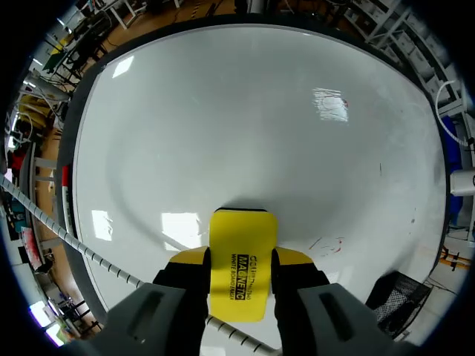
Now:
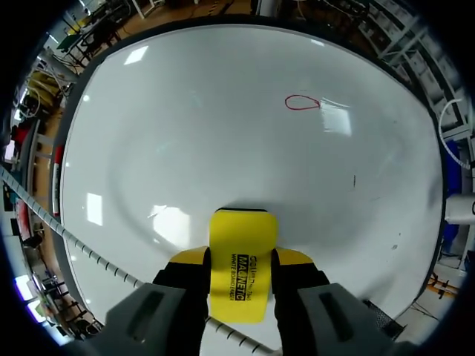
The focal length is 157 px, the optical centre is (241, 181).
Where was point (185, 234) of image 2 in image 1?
hidden
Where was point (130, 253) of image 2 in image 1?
hidden
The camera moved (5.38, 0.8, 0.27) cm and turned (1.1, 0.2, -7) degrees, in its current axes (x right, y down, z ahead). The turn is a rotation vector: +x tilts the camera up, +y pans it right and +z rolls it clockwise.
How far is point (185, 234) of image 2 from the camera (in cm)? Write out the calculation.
Same point in image 1: hidden, so can't triangulate
Estimated depth ≈ 13.2 cm
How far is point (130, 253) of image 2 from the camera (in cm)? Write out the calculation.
Same point in image 1: hidden, so can't triangulate
Estimated depth ≈ 13.0 cm
